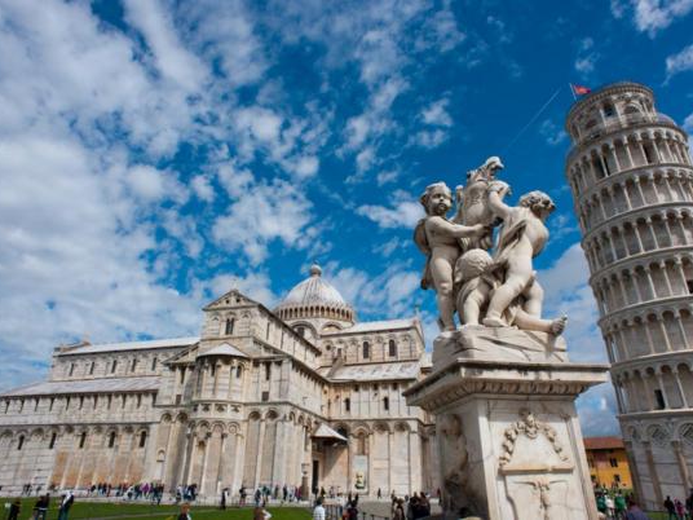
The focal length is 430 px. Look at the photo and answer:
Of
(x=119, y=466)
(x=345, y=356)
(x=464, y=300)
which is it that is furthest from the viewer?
(x=345, y=356)

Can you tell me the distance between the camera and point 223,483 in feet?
104

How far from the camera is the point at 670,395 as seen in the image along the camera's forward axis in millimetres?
26061

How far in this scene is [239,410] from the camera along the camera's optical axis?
3471 centimetres

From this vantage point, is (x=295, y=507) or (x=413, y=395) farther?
(x=295, y=507)

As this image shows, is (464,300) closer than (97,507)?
Yes

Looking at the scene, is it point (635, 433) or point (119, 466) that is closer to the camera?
point (635, 433)

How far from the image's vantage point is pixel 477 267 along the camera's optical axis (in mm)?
4470

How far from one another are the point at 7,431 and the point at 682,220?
68131 millimetres

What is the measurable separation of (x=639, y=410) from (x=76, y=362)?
6410 centimetres

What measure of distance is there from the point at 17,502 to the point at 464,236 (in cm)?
2079

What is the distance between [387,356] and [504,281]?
47.2 metres

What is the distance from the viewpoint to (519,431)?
3646mm

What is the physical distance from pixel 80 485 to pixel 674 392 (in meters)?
51.9

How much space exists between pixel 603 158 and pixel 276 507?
3520cm

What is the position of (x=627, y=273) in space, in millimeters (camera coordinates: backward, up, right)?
(-29707, -991, 20234)

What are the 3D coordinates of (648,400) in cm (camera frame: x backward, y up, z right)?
(-2679, -913, 1963)

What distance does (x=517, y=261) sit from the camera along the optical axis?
4.41m

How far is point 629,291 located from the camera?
2969 cm

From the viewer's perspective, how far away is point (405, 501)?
102ft

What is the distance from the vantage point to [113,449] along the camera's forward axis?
144ft

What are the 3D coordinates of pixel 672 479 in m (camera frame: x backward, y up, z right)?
(-24.59, -13.12, 19.53)

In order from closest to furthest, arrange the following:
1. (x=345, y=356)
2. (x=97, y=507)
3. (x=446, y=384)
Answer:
(x=446, y=384)
(x=97, y=507)
(x=345, y=356)
